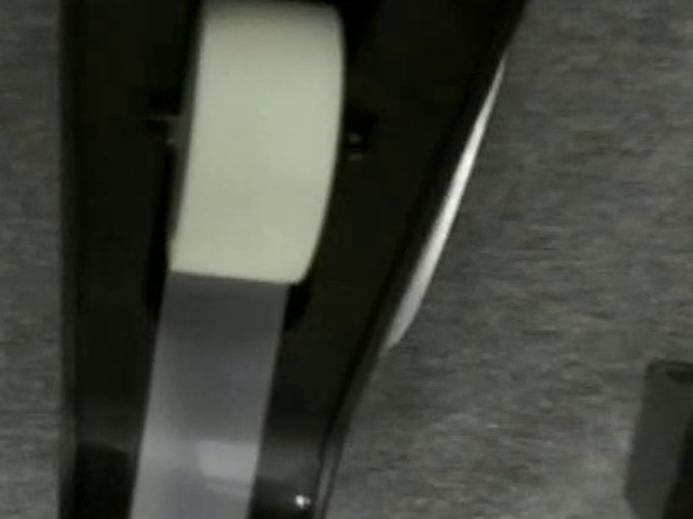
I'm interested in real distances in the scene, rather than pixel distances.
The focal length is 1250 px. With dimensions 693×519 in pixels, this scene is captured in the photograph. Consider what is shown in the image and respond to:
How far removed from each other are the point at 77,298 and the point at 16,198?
0.053 metres

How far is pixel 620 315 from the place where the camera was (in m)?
0.267

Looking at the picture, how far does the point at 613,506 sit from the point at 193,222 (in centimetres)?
14.3

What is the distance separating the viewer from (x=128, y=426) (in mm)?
199

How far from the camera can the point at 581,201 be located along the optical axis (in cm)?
25.6

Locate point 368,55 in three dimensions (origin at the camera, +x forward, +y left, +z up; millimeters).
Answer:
(176, -3, 28)

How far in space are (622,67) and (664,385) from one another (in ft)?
0.315

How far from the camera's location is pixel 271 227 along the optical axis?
0.180m

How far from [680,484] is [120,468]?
8.5cm

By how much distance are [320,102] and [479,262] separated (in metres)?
0.093

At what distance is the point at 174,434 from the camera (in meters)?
0.195

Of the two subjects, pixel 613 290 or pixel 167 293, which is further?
pixel 613 290

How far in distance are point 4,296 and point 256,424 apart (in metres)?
0.075

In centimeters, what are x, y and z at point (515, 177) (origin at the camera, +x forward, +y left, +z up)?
(25.3, -3.1, 1.6)

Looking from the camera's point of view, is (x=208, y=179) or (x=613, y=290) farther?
(x=613, y=290)

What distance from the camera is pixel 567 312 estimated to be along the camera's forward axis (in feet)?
0.871

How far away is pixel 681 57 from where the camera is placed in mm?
248

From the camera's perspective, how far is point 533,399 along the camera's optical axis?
0.892ft

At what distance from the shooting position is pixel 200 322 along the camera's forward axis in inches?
7.57

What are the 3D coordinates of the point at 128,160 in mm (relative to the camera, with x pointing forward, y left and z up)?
(181, 32, 15)

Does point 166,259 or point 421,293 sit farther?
point 421,293
